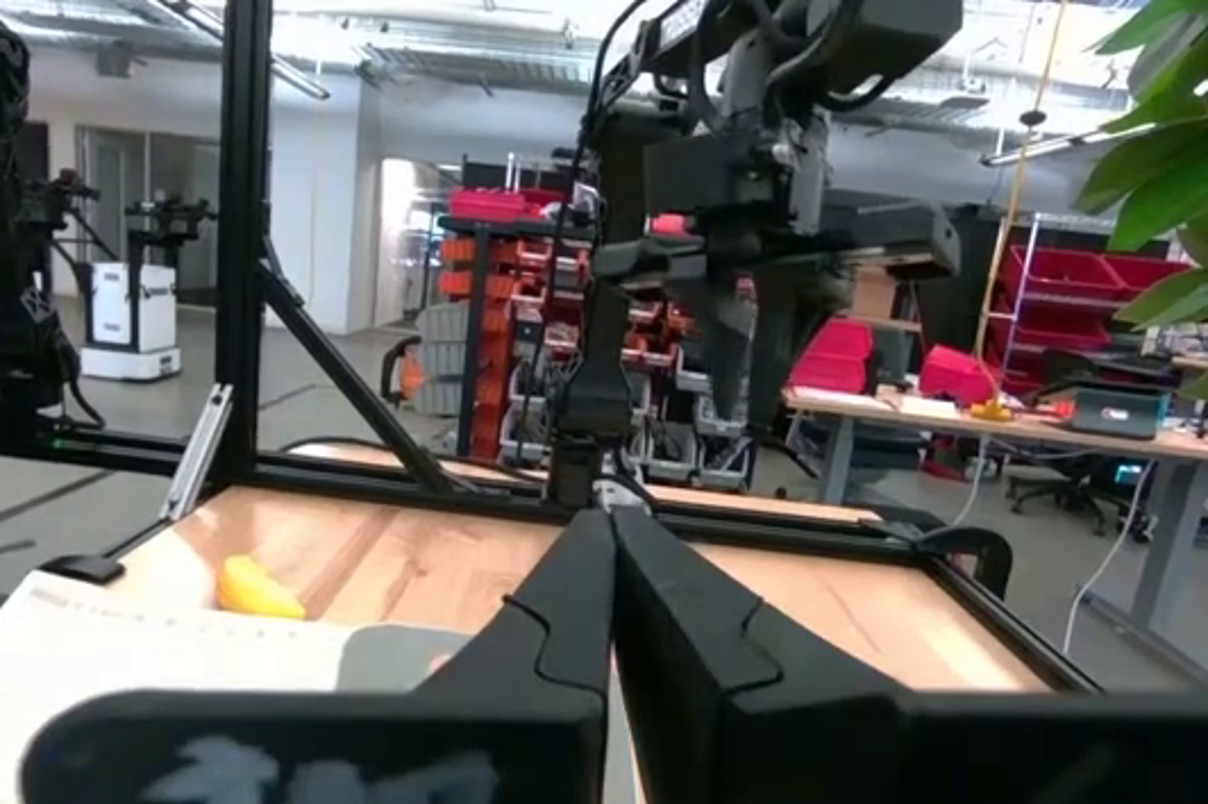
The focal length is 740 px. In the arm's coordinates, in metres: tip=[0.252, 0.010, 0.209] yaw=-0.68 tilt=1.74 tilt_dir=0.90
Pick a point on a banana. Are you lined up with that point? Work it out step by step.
Banana: at (250, 593)
Where the gripper would land if lowered straight down: below the image
Offset right in the image ≈ -0.179 m
Offset up in the image ≈ 0.347 m
Image right, in the arm's axes = (cos(yaw), sin(yaw)) = (cos(-0.68), sin(-0.68)) = (0.778, -0.629)
Image up, in the arm's axes = (-sin(yaw), cos(yaw)) = (0.629, 0.778)
Move = offset right · image right + offset up · image up = -0.179 · (0.778, -0.629) + 0.347 · (0.629, 0.778) = (0.079, 0.383) m
Goal = tip + move = (0.252, 0.010) + (0.079, 0.383) = (0.331, 0.393) m
Length of the move = √(0.079² + 0.383²) = 0.391 m
Lined up (within 0.02 m)? 0.391 ≥ 0.02, so no
